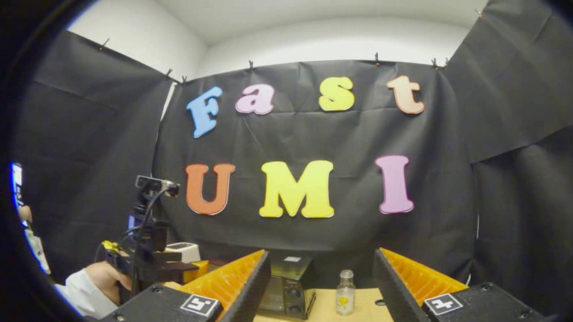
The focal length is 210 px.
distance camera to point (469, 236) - 62.8 cm
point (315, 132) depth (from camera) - 104.8 cm
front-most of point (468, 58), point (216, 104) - point (468, 58)
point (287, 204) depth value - 96.0 cm
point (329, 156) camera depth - 99.8 cm
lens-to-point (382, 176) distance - 88.9 cm
